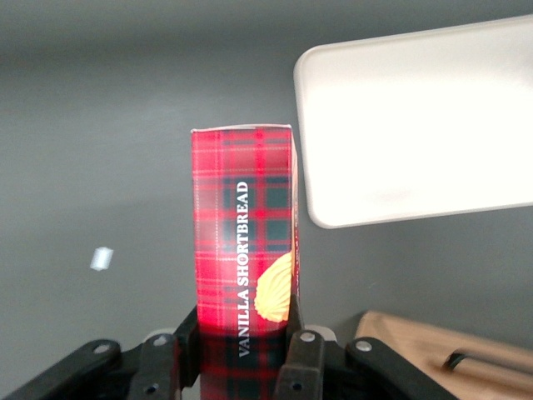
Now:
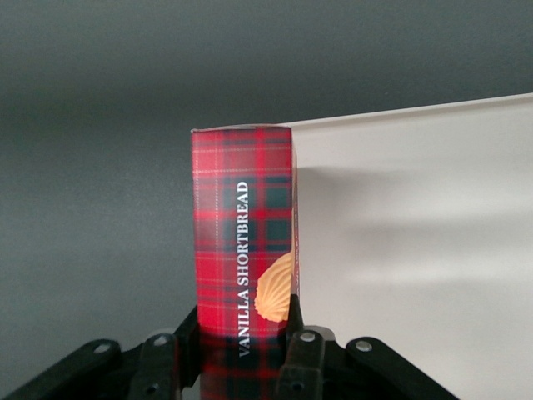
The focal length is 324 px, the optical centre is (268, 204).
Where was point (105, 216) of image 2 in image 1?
[231, 104]
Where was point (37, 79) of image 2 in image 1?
[181, 13]
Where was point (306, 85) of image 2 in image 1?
[356, 19]
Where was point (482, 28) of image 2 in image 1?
out of view
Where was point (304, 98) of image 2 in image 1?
[354, 27]
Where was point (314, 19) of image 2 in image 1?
out of view
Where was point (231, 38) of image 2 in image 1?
out of view
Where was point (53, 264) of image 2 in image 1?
hidden
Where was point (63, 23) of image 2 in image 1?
out of view
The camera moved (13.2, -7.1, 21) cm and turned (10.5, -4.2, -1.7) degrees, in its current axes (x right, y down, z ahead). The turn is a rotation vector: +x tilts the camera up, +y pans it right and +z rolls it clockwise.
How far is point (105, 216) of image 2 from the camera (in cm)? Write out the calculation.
In image 1: (231, 104)
Lens distortion: small
With the camera's turn undone = (231, 104) rotated by (-10.5, 4.2, 1.7) degrees = (258, 166)
Parallax in x = 258 - 105 = 153 px
Pixels from centre = 258 - 268 = -10 px
Depth = (focal length × move right - pixels from centre × move ahead) / parallax = (324 × 13.2 - (-10) × 21) / 153 = (4276.8 - (-210)) / 153 = 4486.8 / 153 = 29.3 cm
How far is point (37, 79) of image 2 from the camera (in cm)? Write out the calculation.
In image 1: (181, 13)
Lens distortion: small
With the camera's turn undone = (181, 13) rotated by (-10.5, 4.2, 1.7) degrees = (216, 86)
Parallax in x = 216 - 37 = 179 px
Pixels from centre = 216 - 268 = -52 px
Depth = (focal length × move right - pixels from centre × move ahead) / parallax = (324 × 13.2 - (-52) × 21) / 179 = (4276.8 - (-1092)) / 179 = 5368.8 / 179 = 30.0 cm
